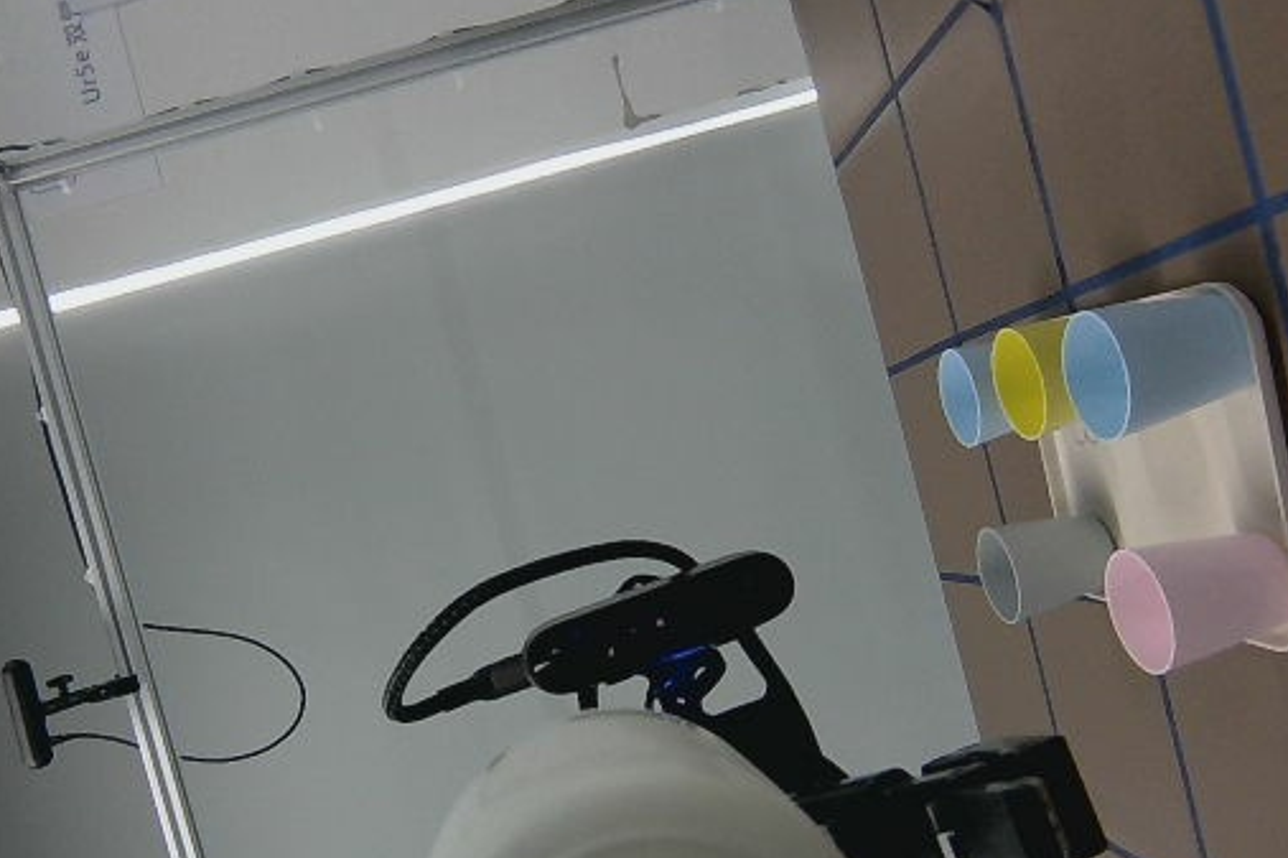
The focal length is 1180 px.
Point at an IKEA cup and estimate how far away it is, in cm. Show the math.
Pixel: (1184, 599)
Opposite edges: (1192, 541), (1211, 654)
Span in the image = sqrt((1211 - 1192)^2 + (654 - 541)^2) = 115 px
Physical span: about 6.7 cm
Depth = focal length * physical span / span in the image = 1180 * 6.7 / 115 = 68.7 cm
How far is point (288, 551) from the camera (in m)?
2.294
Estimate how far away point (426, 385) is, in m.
2.263
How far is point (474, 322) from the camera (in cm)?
225.1
